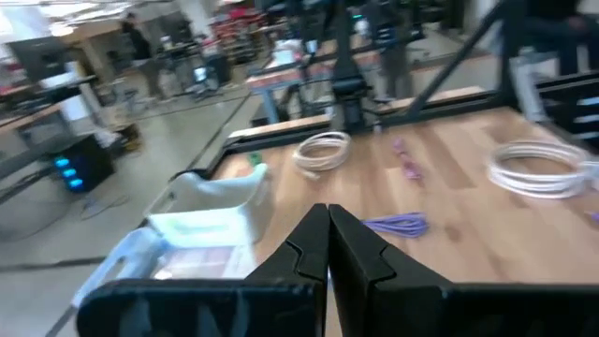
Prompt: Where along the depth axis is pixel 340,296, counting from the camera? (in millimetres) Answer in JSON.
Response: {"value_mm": 85}

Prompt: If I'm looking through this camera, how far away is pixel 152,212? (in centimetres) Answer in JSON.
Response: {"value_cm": 51.2}

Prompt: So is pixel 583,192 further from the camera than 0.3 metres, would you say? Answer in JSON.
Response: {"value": true}

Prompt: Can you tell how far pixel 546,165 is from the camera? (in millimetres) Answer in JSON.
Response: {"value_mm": 500}

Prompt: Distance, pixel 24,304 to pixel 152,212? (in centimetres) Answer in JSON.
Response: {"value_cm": 208.4}

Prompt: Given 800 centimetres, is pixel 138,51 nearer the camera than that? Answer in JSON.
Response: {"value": true}

